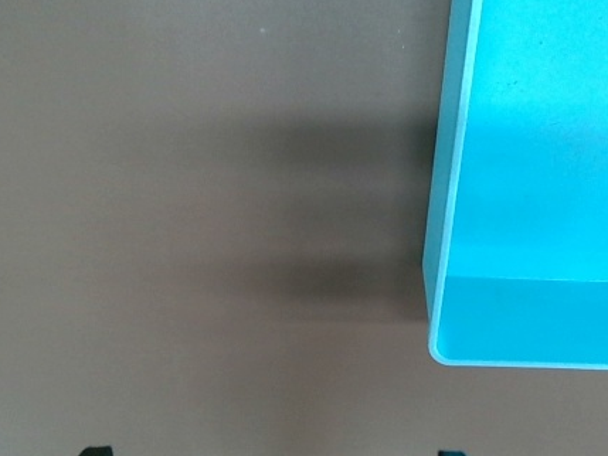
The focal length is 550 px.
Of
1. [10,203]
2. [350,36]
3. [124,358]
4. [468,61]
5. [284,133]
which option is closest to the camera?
[468,61]

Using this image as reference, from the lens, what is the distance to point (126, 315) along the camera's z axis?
43.1 cm

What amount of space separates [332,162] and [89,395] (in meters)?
0.289

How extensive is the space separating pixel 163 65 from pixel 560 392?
0.391 m

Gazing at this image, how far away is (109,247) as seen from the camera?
1.344 feet

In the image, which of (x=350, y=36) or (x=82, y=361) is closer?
(x=350, y=36)

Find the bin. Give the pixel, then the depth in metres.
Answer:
(444, 207), 0.291 metres

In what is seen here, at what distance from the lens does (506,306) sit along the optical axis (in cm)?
36.4

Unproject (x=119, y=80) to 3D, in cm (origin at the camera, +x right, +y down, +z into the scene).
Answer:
(-12.0, -9.6, 36.6)

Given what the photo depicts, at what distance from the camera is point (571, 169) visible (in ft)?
1.208

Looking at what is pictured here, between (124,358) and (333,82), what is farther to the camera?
(124,358)

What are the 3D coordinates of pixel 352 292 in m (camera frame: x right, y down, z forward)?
(0.037, 0.049, 0.412)

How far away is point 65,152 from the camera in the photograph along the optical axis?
0.385 metres

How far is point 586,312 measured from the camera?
357 mm

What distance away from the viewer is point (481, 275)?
399 mm

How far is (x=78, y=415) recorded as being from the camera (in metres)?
0.470

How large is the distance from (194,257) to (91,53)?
0.500 feet

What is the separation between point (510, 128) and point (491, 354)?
150mm
